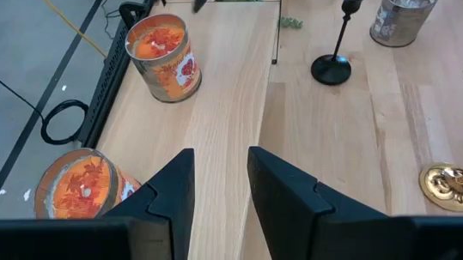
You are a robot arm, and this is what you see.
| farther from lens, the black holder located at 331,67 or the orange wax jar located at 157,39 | The black holder. |
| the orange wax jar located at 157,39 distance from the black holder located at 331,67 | 0.351 m. |
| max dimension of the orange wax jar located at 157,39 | 0.110 m. |
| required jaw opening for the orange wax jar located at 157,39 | 0.066 m. |
